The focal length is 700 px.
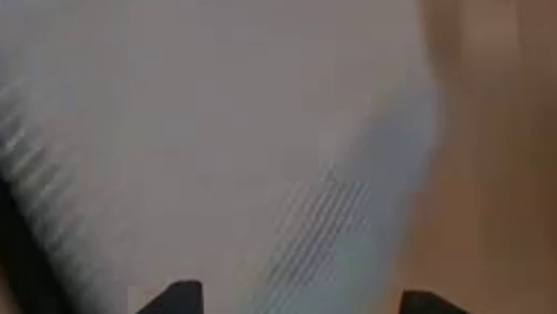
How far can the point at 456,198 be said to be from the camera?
0.479 m

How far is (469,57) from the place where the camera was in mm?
548

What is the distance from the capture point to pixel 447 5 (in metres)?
0.581

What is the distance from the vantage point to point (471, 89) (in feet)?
1.740

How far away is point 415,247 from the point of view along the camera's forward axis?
0.458 metres

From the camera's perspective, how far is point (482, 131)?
0.510 metres

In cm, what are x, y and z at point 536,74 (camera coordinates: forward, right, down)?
(53.6, 19.0, -6.0)

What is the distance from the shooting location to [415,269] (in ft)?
1.473

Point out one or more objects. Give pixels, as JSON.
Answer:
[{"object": "bag", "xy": [170, 42]}]

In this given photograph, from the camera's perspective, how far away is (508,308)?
1.420 feet
